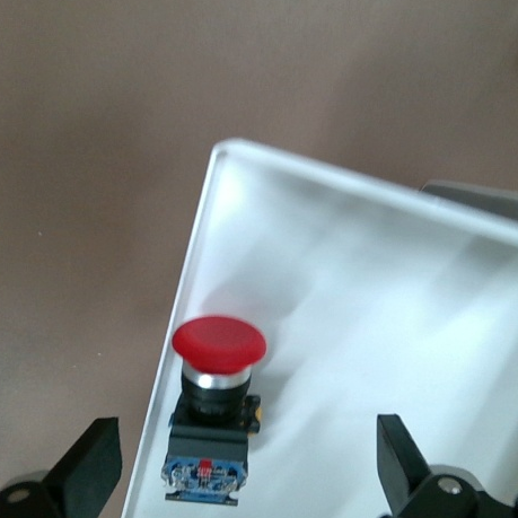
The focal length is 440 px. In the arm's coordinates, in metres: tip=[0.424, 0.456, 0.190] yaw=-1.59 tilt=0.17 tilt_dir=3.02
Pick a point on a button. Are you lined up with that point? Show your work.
Button: pixel (216, 382)
Spot straight below the gripper: (253, 377)
Error right in the picture ≈ -0.016 m
Error up in the picture ≈ 0.002 m
Picture right, in the arm's axes = (cos(yaw), sin(yaw)) = (cos(-1.59), sin(-1.59)) = (-0.019, -1.000)
Picture up, in the arm's axes = (-sin(yaw), cos(yaw)) = (1.000, -0.019)
Move = error right × picture right + error up × picture up = -0.016 × (-0.019, -1.000) + 0.002 × (1.000, -0.019) = (0.002, 0.016) m
Goal = tip + move = (0.424, 0.456) + (0.002, 0.016) = (0.426, 0.472) m
Length of the move = √(0.002² + 0.016²) = 0.016 m
Lined up (within 0.02 m)? 0.016 < 0.02, so yes
